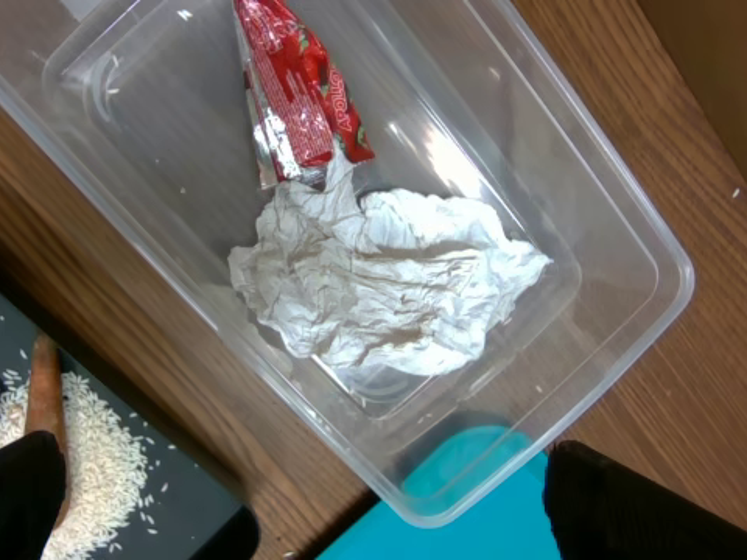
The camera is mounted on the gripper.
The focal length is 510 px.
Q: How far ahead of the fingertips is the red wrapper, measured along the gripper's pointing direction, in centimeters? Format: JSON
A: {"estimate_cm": 21.3}
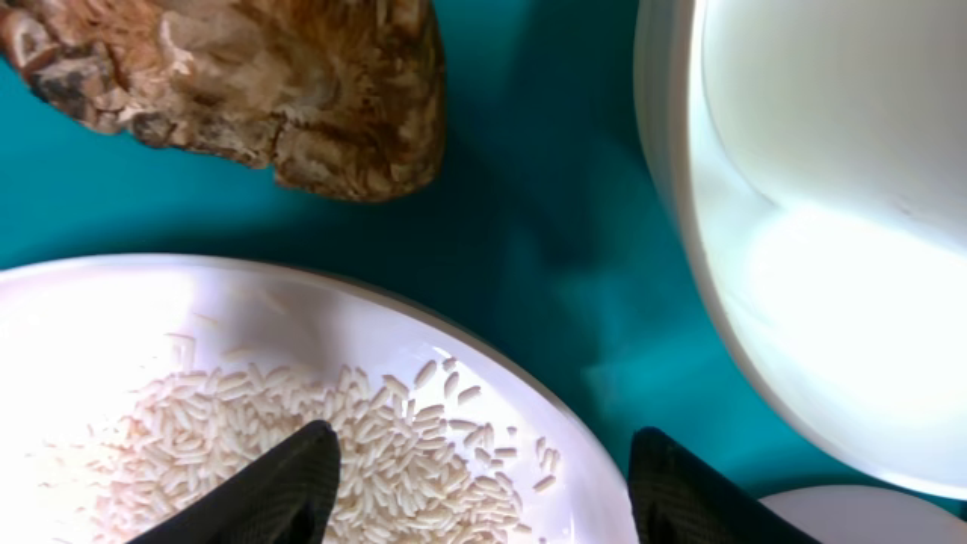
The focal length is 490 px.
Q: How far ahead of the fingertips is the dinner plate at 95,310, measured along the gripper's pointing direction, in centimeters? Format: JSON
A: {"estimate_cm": 0.9}
